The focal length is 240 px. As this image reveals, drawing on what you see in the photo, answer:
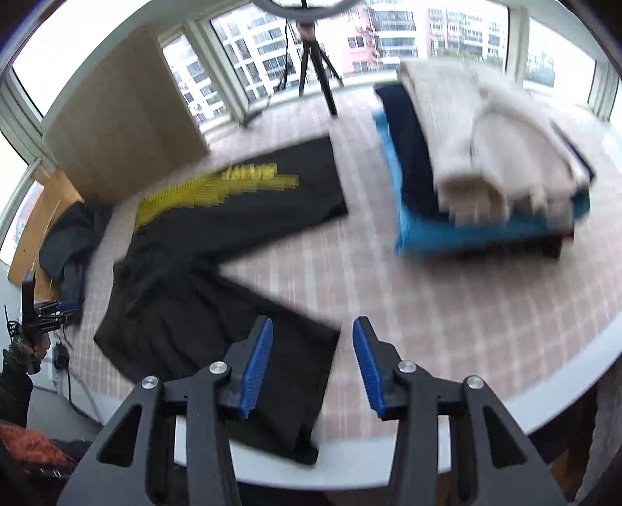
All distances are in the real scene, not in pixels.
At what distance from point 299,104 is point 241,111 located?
156mm

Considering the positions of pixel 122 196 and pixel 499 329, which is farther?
pixel 122 196

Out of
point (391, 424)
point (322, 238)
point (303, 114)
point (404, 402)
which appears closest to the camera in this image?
point (404, 402)

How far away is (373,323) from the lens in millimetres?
244

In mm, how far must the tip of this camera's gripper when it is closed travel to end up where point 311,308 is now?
142

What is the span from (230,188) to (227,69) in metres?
0.35

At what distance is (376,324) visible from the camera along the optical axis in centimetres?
24.3

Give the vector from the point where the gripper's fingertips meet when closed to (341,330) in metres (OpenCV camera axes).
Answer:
(0.031, 0.043, 0.120)

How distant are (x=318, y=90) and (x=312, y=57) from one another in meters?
0.14

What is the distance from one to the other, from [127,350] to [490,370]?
52.7 cm

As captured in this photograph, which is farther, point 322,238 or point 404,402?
point 322,238

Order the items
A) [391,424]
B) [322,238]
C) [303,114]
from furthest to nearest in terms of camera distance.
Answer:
1. [303,114]
2. [322,238]
3. [391,424]

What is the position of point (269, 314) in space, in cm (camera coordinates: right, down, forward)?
(-5.1, 6.9, 27.5)

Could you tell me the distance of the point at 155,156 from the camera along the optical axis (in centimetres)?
46.3

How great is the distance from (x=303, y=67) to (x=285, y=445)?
0.68 metres

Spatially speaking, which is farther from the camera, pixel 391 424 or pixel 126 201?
pixel 126 201

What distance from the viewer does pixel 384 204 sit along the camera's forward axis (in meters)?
0.30

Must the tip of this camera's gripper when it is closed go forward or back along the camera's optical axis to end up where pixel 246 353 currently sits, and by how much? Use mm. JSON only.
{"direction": "back", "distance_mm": 44}

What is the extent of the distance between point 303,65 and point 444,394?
600mm

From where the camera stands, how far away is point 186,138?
1.462 feet

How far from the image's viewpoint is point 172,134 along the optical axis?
0.43 metres

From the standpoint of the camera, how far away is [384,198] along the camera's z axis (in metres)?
0.31

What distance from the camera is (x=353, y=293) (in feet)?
0.87

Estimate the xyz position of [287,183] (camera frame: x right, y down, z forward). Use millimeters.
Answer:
(-38, -114, 358)

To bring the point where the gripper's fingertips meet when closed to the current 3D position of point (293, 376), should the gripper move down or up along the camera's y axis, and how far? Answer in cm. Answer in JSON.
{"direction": "down", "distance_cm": 9.3}

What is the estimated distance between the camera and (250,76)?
1.578ft

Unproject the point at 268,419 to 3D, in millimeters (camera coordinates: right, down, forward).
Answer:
(-48, 179, 215)
